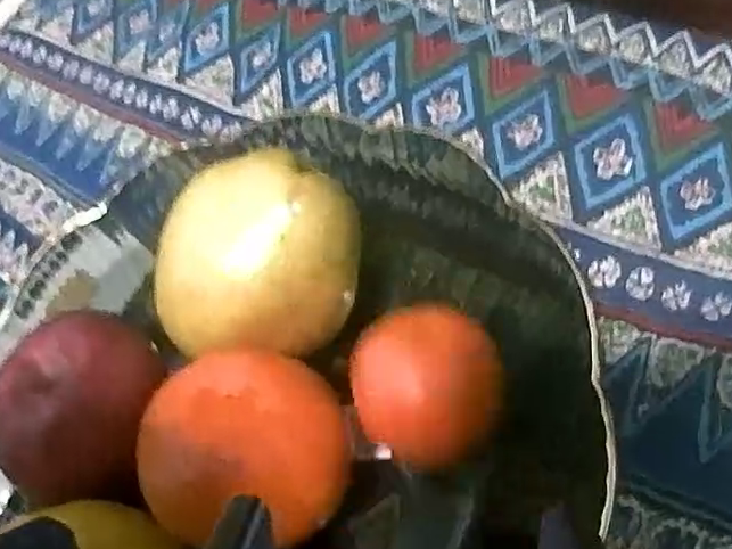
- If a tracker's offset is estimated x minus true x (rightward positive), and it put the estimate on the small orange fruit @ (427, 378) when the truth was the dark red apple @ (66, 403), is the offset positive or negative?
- positive
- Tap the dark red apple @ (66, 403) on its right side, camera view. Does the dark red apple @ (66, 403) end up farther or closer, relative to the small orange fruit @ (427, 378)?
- farther
